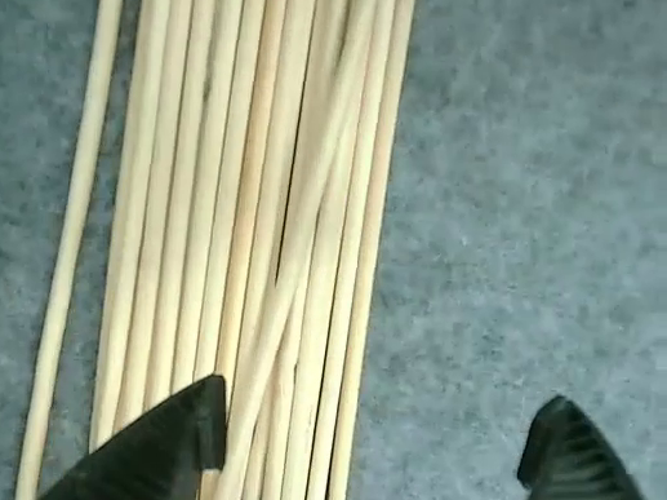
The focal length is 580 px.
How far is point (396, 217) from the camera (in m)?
0.180
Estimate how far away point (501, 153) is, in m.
0.181
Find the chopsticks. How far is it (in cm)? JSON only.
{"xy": [254, 224], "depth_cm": 17.6}
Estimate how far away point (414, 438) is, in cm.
19.0
